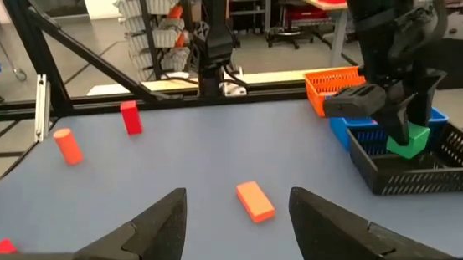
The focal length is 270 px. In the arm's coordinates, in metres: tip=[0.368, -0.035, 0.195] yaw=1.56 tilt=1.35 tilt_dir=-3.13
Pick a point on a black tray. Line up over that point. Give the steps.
Black tray: pixel (439, 175)
Spot straight below the gripper: below the picture
Offset right in the picture ~ 0.254 m
Offset up in the picture ~ 0.179 m
Picture right, in the arm's axes = (cos(yaw), sin(yaw)) = (cos(1.56), sin(1.56)) = (0.011, 1.000)
Picture up, in the arm's axes = (-sin(yaw), cos(yaw)) = (-1.000, 0.011)
Move = offset right * picture right + offset up * picture up = 0.254 * (0.011, 1.000) + 0.179 * (-1.000, 0.011) = (-0.176, 0.256) m
Goal = tip + move = (0.368, -0.035) + (-0.176, 0.256) = (0.192, 0.221) m
Distance to move = sqrt((-0.176)**2 + 0.256**2) = 0.311 m
Lined up before the move (within 0.02 m)? 0.311 >= 0.02, so no
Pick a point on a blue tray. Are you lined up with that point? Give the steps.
Blue tray: pixel (340, 124)
Spot straight below the gripper: below the picture
Offset right in the picture ~ 0.185 m
Offset up in the picture ~ 0.313 m
Picture right, in the arm's axes = (cos(yaw), sin(yaw)) = (cos(1.56), sin(1.56)) = (0.011, 1.000)
Picture up, in the arm's axes = (-sin(yaw), cos(yaw)) = (-1.000, 0.011)
Move = offset right * picture right + offset up * picture up = 0.185 * (0.011, 1.000) + 0.313 * (-1.000, 0.011) = (-0.311, 0.188) m
Goal = tip + move = (0.368, -0.035) + (-0.311, 0.188) = (0.057, 0.153) m
Distance to move = sqrt((-0.311)**2 + 0.188**2) = 0.363 m
Lined up (within 0.02 m)? 0.363 >= 0.02, so no
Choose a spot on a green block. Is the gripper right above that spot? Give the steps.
Green block: pixel (418, 132)
Spot straight below the gripper: below the picture
Offset right in the picture ~ 0.228 m
Offset up in the picture ~ 0.202 m
Picture right, in the arm's axes = (cos(yaw), sin(yaw)) = (cos(1.56), sin(1.56)) = (0.011, 1.000)
Picture up, in the arm's axes = (-sin(yaw), cos(yaw)) = (-1.000, 0.011)
Move = offset right * picture right + offset up * picture up = 0.228 * (0.011, 1.000) + 0.202 * (-1.000, 0.011) = (-0.199, 0.230) m
Goal = tip + move = (0.368, -0.035) + (-0.199, 0.230) = (0.169, 0.195) m
Distance to move = sqrt((-0.199)**2 + 0.230**2) = 0.304 m
Lined up (within 0.02 m)? 0.304 >= 0.02, so no
